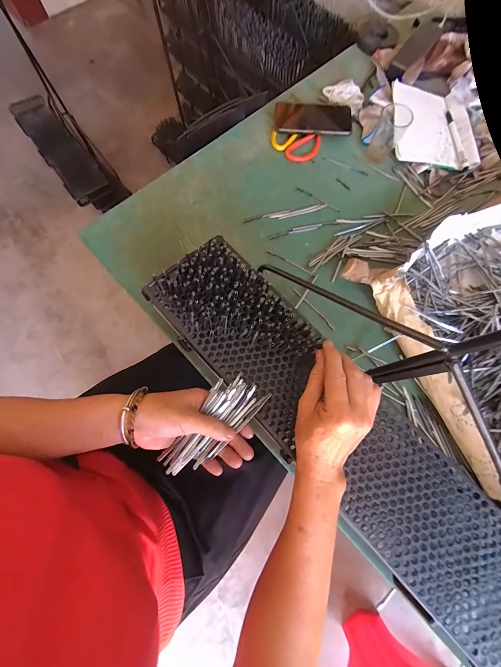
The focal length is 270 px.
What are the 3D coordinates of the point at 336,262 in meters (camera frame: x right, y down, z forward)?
(0.161, -0.132, 0.497)

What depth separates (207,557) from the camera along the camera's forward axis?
1.266 feet

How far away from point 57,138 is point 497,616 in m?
1.820

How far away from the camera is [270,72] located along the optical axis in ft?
2.691

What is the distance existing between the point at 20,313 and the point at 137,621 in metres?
1.285

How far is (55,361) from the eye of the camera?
1.034 m

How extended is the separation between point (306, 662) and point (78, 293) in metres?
1.255

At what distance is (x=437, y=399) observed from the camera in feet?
1.355

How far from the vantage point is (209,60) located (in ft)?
3.262

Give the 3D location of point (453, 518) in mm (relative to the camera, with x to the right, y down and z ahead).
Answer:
(234, 213, 307)

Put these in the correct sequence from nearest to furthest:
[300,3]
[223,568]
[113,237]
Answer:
[223,568], [113,237], [300,3]

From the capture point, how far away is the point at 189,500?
41.3 cm

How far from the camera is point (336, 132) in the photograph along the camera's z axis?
56.6cm

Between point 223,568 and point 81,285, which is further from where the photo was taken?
point 81,285

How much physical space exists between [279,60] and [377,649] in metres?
1.755

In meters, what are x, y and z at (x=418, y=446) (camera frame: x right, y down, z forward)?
(0.207, 0.140, 0.329)

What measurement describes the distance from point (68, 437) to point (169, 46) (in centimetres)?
150.0

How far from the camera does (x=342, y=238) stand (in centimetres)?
51.0

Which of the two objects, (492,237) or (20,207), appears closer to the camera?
(492,237)

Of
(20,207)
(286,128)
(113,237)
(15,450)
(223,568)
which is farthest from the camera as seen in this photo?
(20,207)

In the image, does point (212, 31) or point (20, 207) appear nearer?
point (212, 31)

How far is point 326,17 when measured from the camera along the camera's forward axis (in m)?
0.854

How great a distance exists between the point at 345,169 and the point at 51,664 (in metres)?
0.757
